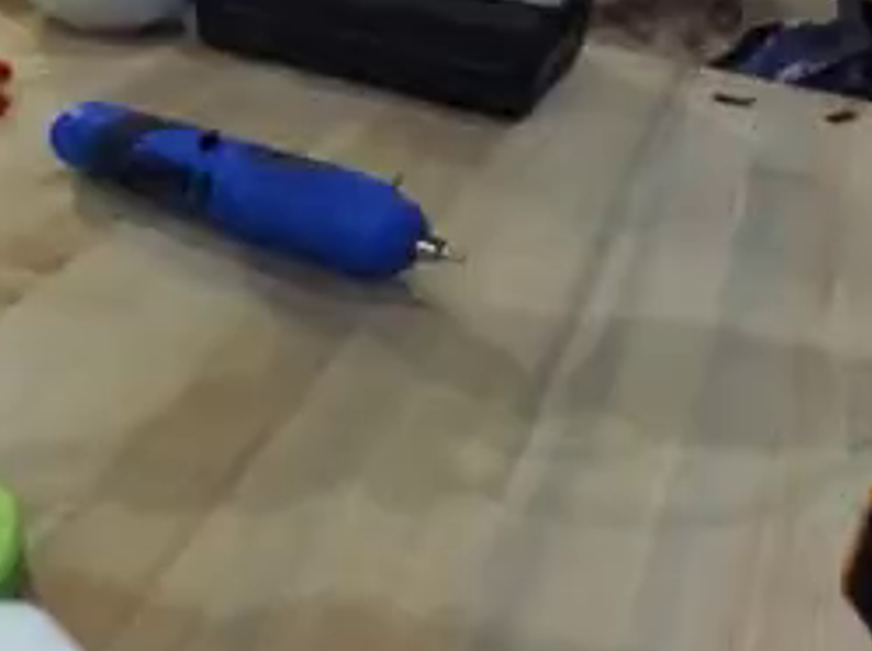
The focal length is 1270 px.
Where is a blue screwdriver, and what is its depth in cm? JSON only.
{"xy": [306, 208], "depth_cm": 58.4}
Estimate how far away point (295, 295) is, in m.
0.584
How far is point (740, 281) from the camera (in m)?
0.639
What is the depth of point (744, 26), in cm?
102.3
